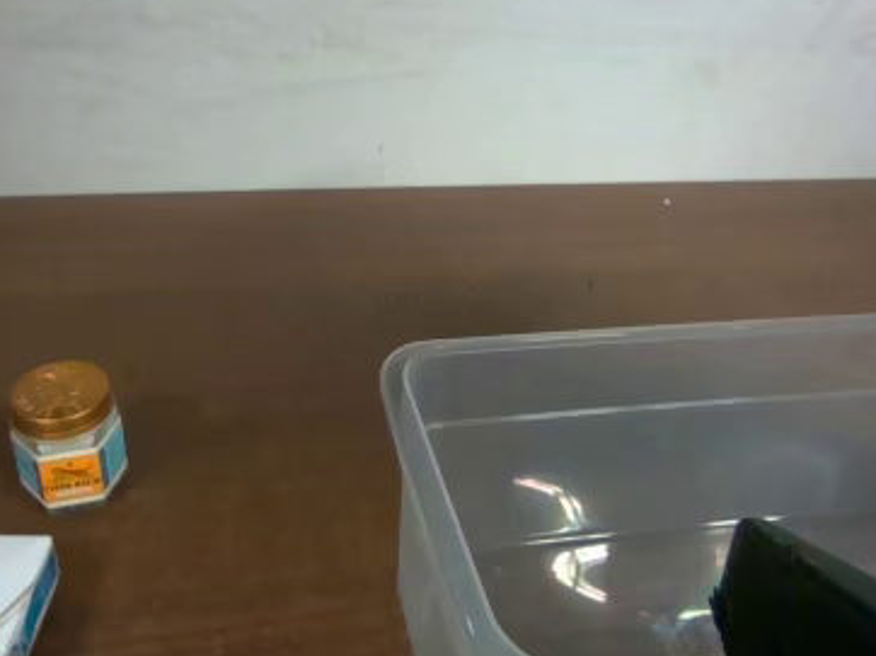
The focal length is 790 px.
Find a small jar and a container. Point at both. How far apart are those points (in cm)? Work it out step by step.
Small jar: pixel (68, 434), depth: about 30.5 cm
Container: pixel (596, 444), depth: about 29.6 cm
Difference across the image: about 20.2 cm
Depth difference = 30.5 - 29.6 = 0.9 cm
Distance = sqrt(difference across the image^2 + depth difference^2) = sqrt(20.2^2 + 0.9^2) = 20.2 cm
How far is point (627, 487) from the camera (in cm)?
31.1
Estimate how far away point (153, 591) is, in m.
0.292
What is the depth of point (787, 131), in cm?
67.5
